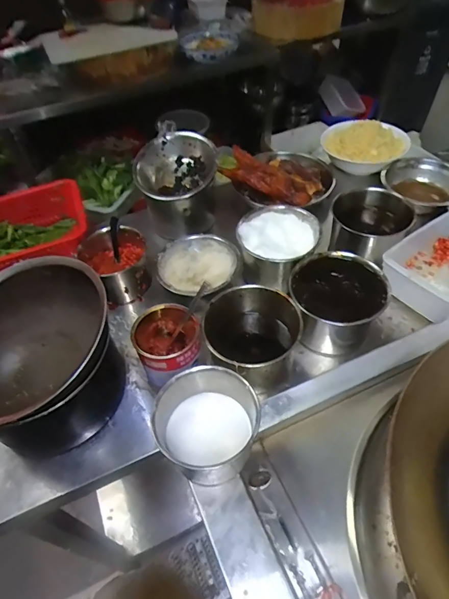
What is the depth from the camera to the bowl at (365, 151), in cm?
93.3
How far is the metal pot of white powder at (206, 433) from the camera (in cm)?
54.9
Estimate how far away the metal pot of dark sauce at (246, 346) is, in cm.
65.3
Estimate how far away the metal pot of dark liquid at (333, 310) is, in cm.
69.0
